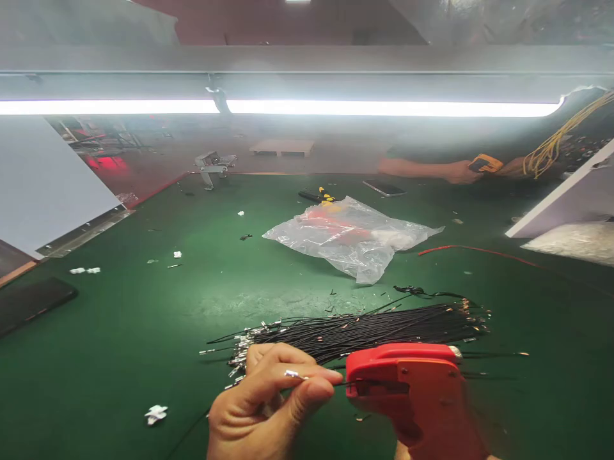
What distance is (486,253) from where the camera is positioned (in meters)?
0.404

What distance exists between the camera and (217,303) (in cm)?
31.7

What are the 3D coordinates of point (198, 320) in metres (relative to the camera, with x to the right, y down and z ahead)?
(-0.153, 0.172, 0.294)

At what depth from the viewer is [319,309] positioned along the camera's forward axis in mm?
305

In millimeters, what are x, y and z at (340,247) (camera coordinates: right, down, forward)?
(60, 42, 360)

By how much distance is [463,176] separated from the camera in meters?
0.645

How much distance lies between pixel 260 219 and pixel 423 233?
1.263ft

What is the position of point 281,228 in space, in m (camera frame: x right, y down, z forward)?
(-0.051, -0.004, 0.416)

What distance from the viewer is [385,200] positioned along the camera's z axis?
638 mm

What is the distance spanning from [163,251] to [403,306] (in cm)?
47.0

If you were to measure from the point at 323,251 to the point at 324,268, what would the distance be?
62 mm

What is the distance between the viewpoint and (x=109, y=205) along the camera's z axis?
1.748ft

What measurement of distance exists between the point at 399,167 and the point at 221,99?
2.543ft

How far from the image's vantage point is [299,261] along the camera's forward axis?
0.397m

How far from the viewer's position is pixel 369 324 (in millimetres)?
272

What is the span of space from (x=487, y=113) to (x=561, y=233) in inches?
16.91

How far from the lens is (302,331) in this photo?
0.269 metres

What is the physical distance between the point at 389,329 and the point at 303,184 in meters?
0.627
